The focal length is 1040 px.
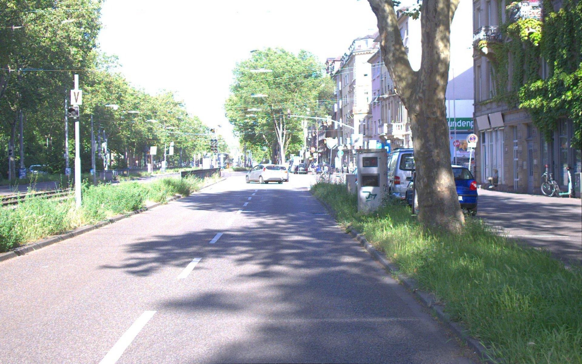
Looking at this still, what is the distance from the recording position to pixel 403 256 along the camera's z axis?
49.4 ft

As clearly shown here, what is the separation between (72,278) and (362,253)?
5.86 m

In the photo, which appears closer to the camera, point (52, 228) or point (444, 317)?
point (444, 317)

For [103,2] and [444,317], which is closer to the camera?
[444,317]

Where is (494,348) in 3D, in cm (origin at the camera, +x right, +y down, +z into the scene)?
(162, 134, 820)

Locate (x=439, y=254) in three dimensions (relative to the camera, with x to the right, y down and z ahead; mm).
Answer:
(2119, 1061, 14674)

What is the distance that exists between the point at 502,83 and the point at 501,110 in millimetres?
1474

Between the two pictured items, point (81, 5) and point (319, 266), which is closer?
point (319, 266)

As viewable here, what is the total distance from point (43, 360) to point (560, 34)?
131 ft

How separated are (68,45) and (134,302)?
65.3 meters

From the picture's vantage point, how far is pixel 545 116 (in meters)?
47.0

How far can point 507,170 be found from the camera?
5584 centimetres

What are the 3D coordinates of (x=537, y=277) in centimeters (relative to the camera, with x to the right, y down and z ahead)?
(231, 91, 964)

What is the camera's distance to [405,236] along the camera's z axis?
55.6 ft

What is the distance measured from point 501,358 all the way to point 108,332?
373cm

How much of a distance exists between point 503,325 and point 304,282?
5.48 metres

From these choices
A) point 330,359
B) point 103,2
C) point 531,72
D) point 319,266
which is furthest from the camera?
point 103,2

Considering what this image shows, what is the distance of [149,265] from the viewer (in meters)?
15.8

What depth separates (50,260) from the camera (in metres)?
16.4

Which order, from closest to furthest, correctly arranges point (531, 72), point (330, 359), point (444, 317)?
1. point (330, 359)
2. point (444, 317)
3. point (531, 72)

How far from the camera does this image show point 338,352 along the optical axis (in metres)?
8.58

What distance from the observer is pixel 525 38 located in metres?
47.6

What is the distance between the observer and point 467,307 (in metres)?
9.54
